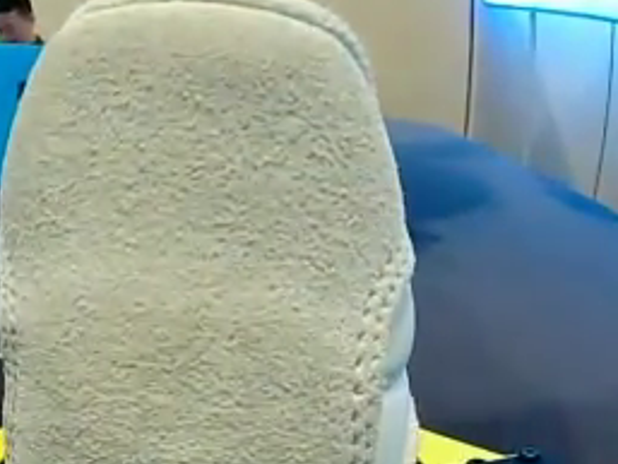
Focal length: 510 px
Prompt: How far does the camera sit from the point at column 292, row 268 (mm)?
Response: ~80mm

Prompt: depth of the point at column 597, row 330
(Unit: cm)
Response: ~24.1cm

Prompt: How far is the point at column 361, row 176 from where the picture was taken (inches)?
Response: ~3.3in

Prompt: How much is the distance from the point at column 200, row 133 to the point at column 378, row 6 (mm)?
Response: ~2255mm

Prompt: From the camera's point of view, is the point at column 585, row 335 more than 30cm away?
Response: no

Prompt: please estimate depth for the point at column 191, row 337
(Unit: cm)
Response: ~7.6cm

